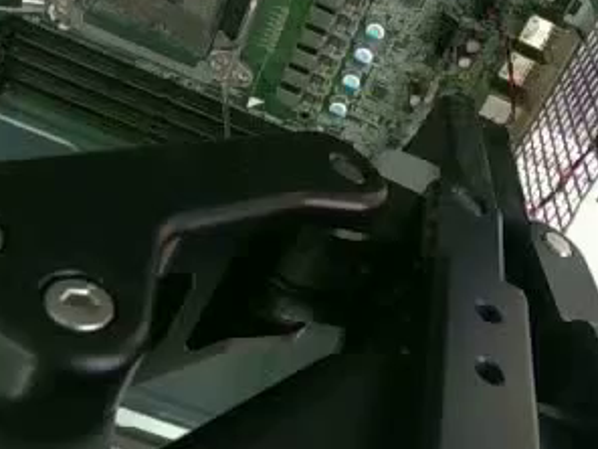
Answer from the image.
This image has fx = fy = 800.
Prompt: How far does the camera sit from point (293, 312) in millimeters? Just the number.
Response: 110

Prompt: Length of the straight line joining point (57, 69) and point (320, 197) in millimeters? Just the number.
Response: 305

Prompt: What is the direct line distance between point (293, 312) and point (158, 53) in millimeters? Just the number.
Response: 278

Prompt: What is the distance between the camera and point (516, 203) in millimeters? Just the number.
Response: 132

Prompt: Estimate how far from the lens point (320, 197) is. (Unit: millimeters) Just the number.
Response: 103

Prompt: How far is point (57, 69) from where the picture was taken in millimeters? Just the number.
Response: 379

Prompt: Is the distance from the camera to point (158, 53) greater than the distance to point (17, 401)? Yes or no?
Response: yes

